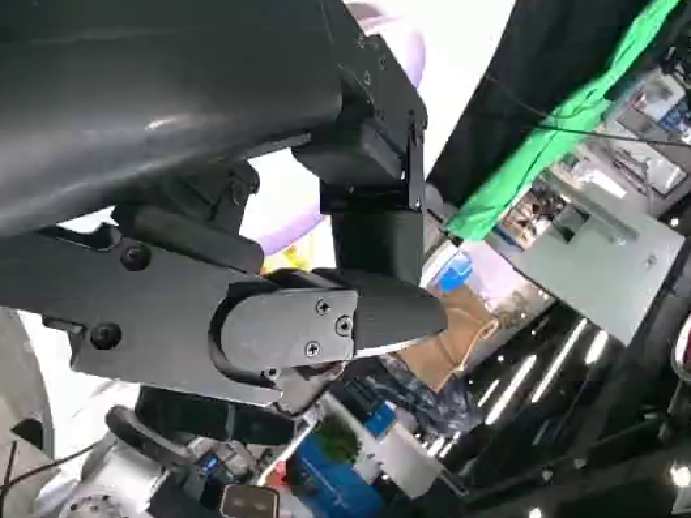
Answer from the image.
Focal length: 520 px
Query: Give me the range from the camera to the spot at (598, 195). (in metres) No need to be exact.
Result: 1.5 m
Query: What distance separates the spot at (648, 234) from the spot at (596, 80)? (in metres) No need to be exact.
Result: 0.9 m
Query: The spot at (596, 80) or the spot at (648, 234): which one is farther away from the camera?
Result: the spot at (648, 234)
